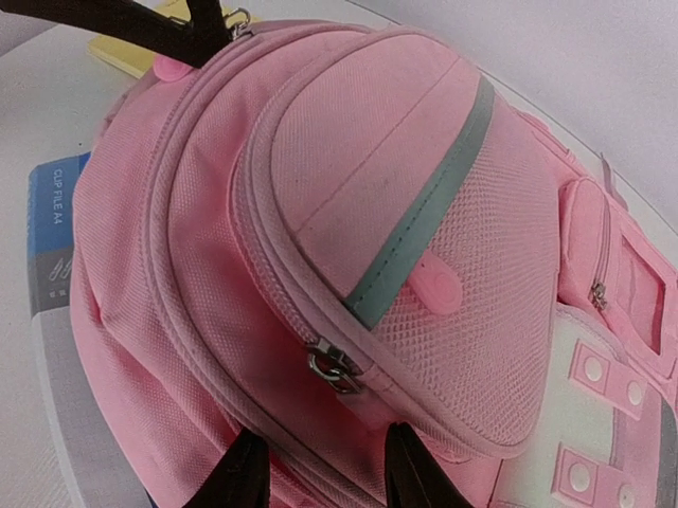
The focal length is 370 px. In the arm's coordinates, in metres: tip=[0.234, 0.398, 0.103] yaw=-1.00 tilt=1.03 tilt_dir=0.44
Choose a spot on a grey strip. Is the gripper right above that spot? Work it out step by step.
Grey strip: pixel (389, 270)
Where the gripper would land: (339, 436)
Gap right in the picture ≈ 0.005 m
Gap up in the picture ≈ 0.036 m
Picture right, in the arm's axes = (cos(yaw), sin(yaw)) = (cos(-1.00), sin(-1.00)) = (0.540, -0.841)
Picture up, in the arm's axes = (-sin(yaw), cos(yaw)) = (0.841, 0.540)
Move = gap right × picture right + gap up × picture up = 0.005 × (0.540, -0.841) + 0.036 × (0.841, 0.540) = (0.033, 0.015) m
New position = tip + move = (0.234, 0.398) + (0.033, 0.015) = (0.267, 0.413) m
Distance to move = √(0.033² + 0.015²) = 0.036 m
Lined up (within 0.02 m)? 0.036 ≥ 0.02, so no
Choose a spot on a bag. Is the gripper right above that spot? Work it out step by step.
Bag: pixel (601, 450)
Where the gripper would land: (339, 436)
Gap right in the picture ≈ 0.129 m
Gap up in the picture ≈ -0.021 m
Picture right, in the arm's axes = (cos(yaw), sin(yaw)) = (cos(-1.00), sin(-1.00)) = (0.540, -0.841)
Picture up, in the arm's axes = (-sin(yaw), cos(yaw)) = (0.841, 0.540)
Move = gap right × picture right + gap up × picture up = 0.129 × (0.540, -0.841) + (-0.021) × (0.841, 0.540) = (0.052, -0.120) m
New position = tip + move = (0.234, 0.398) + (0.052, -0.120) = (0.286, 0.278) m
Distance to move = √(0.052² + (-0.120)²) = 0.131 m
Lined up (within 0.02 m)? 0.131 ≥ 0.02, so no
